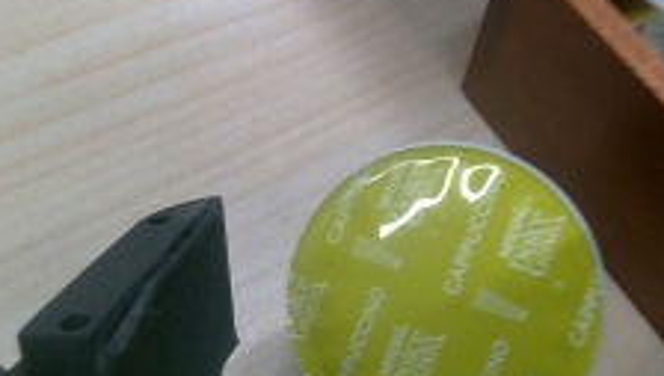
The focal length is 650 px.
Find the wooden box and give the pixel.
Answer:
(609, 119)

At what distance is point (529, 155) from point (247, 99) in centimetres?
7.1

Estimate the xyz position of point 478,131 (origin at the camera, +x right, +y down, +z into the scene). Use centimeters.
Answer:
(3.8, -1.4, 16.2)

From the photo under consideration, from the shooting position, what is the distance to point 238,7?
177 millimetres

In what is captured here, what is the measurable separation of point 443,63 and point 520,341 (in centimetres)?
9.2

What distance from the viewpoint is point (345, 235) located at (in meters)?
0.10

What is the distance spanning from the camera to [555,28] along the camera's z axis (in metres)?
0.12

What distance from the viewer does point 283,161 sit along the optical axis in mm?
156

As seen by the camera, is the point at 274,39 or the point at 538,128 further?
the point at 274,39

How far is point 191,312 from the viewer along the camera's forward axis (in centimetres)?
8.5

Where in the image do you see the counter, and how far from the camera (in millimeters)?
[1, 60], 166 millimeters

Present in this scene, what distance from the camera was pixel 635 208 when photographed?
126mm

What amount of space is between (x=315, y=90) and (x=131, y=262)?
9.4cm

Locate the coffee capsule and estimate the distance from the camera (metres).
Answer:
[446, 300], 0.102 metres

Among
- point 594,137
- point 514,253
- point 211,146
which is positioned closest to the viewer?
point 514,253

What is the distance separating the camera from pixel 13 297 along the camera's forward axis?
0.14m

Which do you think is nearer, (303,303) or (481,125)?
(303,303)

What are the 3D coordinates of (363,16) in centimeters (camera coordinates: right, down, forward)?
(0.9, -4.7, 17.7)

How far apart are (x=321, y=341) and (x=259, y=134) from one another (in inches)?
2.61

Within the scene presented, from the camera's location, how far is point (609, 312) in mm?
141
